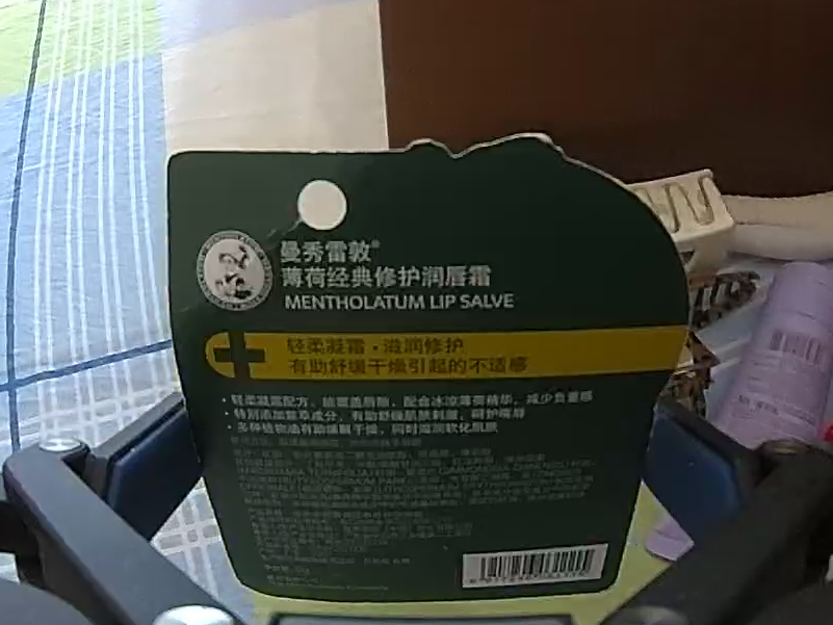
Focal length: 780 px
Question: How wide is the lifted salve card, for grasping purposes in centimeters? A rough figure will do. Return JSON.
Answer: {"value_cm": 8}

